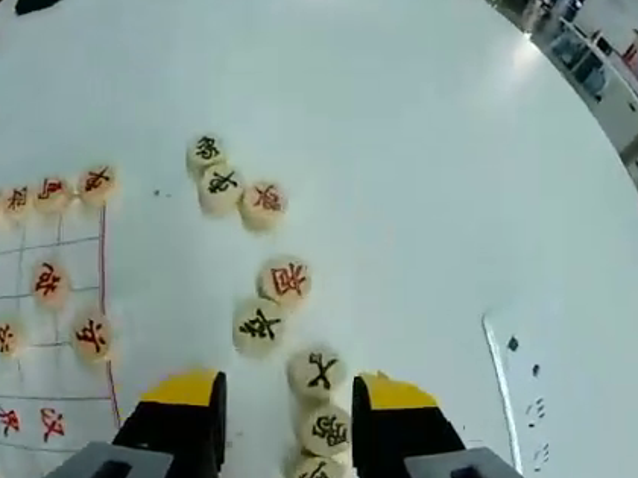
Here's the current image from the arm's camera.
Query: Say the depth of point (221, 149).
Result: 18.3 cm
Query: For point (205, 105) and point (107, 243), whose distance to the camera is larger?
Result: point (205, 105)
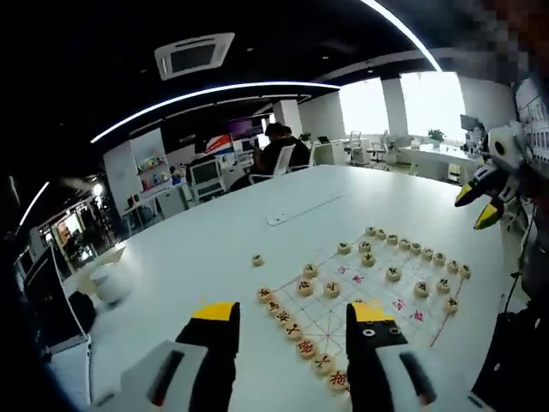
Query: Say the depth of point (192, 92).
Result: 261.3 cm
Query: For point (303, 108) and point (243, 330), whose distance to the camera is larger?
Result: point (303, 108)
